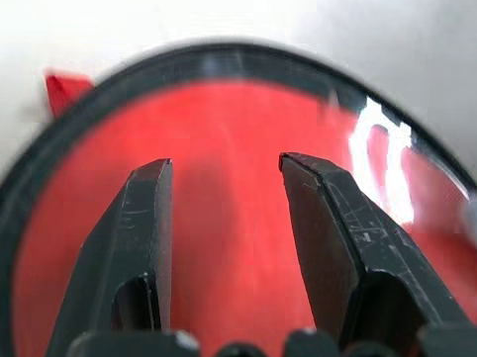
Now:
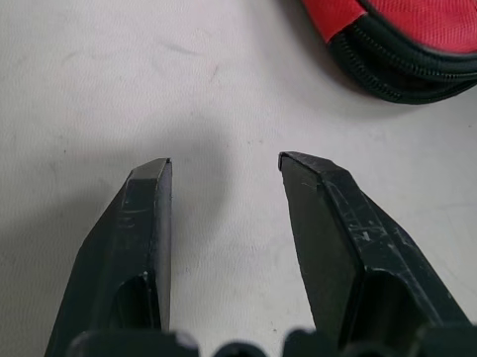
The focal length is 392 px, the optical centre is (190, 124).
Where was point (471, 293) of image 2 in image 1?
out of view
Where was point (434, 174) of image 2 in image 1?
out of view
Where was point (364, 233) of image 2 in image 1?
on the gripper
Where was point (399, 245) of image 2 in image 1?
on the gripper
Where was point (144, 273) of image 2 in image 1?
on the gripper
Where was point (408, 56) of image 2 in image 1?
out of view
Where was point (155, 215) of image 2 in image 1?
on the gripper
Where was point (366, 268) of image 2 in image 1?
on the gripper
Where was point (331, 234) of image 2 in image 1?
on the gripper
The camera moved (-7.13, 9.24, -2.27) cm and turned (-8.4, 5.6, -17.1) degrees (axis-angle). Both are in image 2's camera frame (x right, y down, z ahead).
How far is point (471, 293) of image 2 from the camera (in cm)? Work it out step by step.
Match in image 1: out of view, so can't triangulate
Depth: about 13.4 cm
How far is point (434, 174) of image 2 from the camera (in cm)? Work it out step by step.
Match in image 1: out of view, so can't triangulate
Depth: about 14.9 cm
